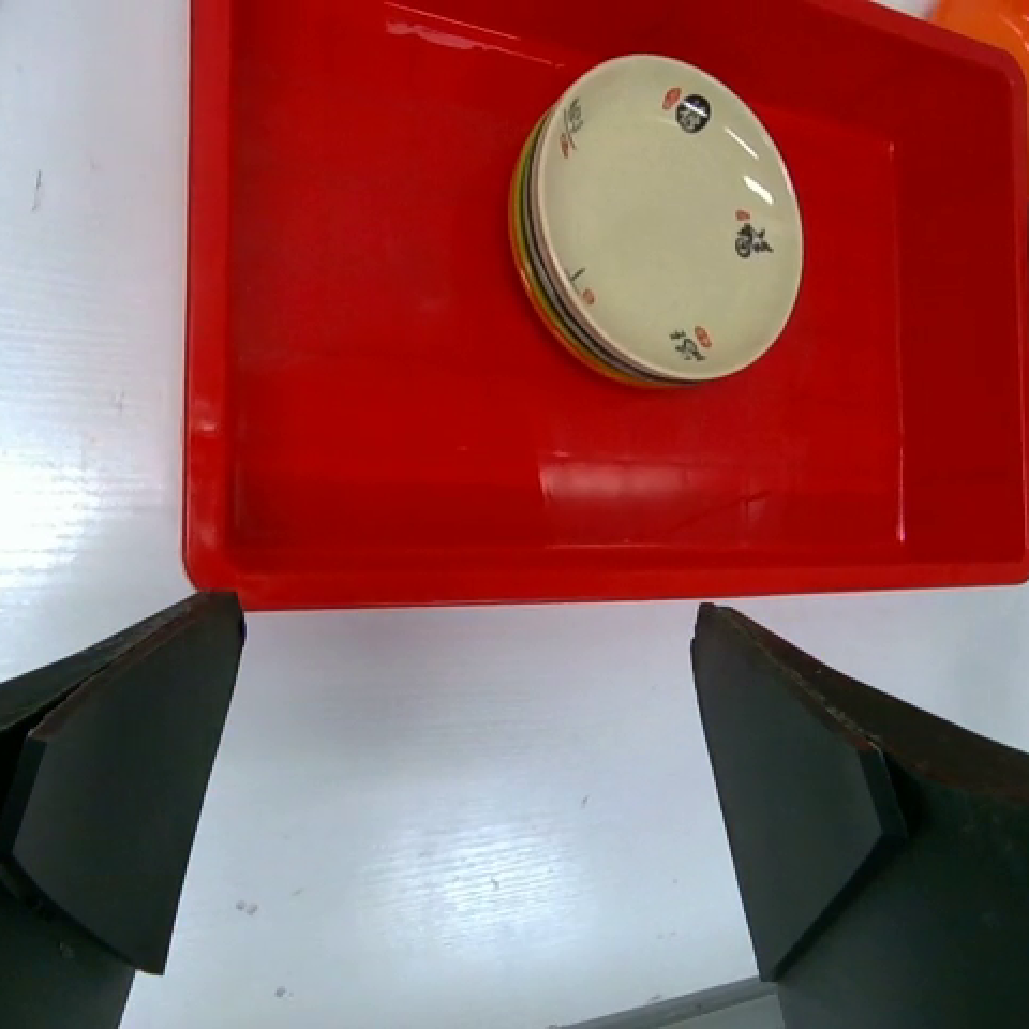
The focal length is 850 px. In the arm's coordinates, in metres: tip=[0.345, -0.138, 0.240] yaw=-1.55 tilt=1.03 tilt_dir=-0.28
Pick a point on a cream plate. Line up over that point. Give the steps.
Cream plate: pixel (669, 234)
Where the gripper would land: (287, 603)
Offset right in the picture: about 0.187 m
Offset up in the picture: about 0.177 m
Picture right, in the arm's axes = (cos(yaw), sin(yaw)) = (cos(-1.55), sin(-1.55)) = (0.021, -1.000)
Picture up, in the arm's axes = (-sin(yaw), cos(yaw)) = (1.000, 0.021)
Move = offset right * picture right + offset up * picture up = 0.187 * (0.021, -1.000) + 0.177 * (1.000, 0.021) = (0.181, -0.183) m
Target = tip + move = (0.345, -0.138) + (0.181, -0.183) = (0.526, -0.321) m
Length of the move = sqrt(0.181^2 + (-0.183)^2) = 0.257 m
Lined up before moving (within 0.02 m)? 0.257 >= 0.02, so no
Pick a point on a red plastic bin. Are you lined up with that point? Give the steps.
Red plastic bin: pixel (397, 444)
Where the gripper would land: (287, 603)
Offset right in the picture: about 0.062 m
Offset up in the picture: about 0.070 m
Picture right, in the arm's axes = (cos(yaw), sin(yaw)) = (cos(-1.55), sin(-1.55)) = (0.021, -1.000)
Picture up, in the arm's axes = (-sin(yaw), cos(yaw)) = (1.000, 0.021)
Move = offset right * picture right + offset up * picture up = 0.062 * (0.021, -1.000) + 0.070 * (1.000, 0.021) = (0.071, -0.061) m
Target = tip + move = (0.345, -0.138) + (0.071, -0.061) = (0.416, -0.199) m
Length of the move = sqrt(0.071^2 + (-0.061)^2) = 0.094 m
Lined up (within 0.02 m)? 0.094 >= 0.02, so no
